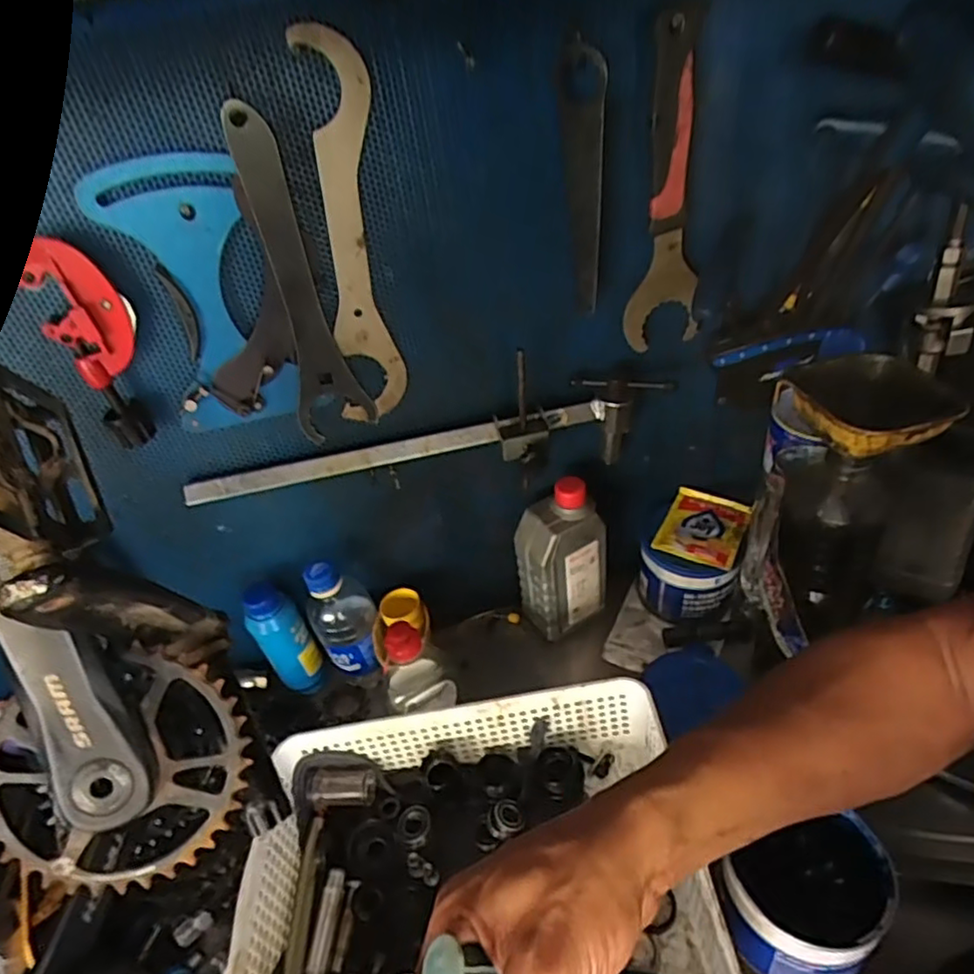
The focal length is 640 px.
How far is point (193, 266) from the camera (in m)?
0.458
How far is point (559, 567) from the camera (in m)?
0.630
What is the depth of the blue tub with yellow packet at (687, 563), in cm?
69.4
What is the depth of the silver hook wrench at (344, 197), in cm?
48.1
